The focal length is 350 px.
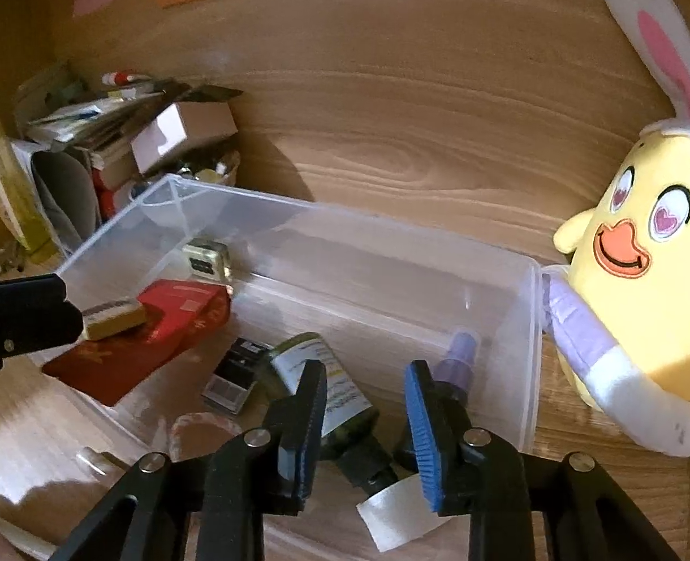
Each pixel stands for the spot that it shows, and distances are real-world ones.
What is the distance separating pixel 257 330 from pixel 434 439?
172mm

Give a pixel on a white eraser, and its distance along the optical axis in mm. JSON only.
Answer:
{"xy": [113, 315], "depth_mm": 155}

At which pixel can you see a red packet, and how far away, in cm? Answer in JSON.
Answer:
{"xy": [143, 345], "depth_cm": 15.6}

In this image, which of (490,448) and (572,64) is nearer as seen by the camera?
(490,448)

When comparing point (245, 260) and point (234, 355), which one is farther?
point (245, 260)

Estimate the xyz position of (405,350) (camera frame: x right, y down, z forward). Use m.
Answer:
(0.038, 0.044, 0.216)

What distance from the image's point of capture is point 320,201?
1.053 feet

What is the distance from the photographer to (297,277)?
9.64 inches

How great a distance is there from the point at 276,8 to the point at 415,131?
15.2cm

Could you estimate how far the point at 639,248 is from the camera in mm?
119

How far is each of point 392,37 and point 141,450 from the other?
31.3 cm

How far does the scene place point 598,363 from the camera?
11.7cm

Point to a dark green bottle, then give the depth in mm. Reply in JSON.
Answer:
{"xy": [348, 398], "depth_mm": 145}

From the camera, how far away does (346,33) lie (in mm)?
210

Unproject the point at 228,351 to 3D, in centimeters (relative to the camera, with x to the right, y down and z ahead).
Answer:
(-7.1, 4.2, 20.0)

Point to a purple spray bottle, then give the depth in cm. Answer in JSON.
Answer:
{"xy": [460, 357], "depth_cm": 18.9}

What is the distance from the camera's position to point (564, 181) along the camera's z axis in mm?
220

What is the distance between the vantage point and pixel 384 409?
0.189 m

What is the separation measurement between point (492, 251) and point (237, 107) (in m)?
0.256

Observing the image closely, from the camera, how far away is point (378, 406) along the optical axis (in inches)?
7.50

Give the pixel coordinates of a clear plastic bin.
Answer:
(530, 341)

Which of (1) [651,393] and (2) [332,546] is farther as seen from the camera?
(2) [332,546]

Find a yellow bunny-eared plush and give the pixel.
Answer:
[680,278]
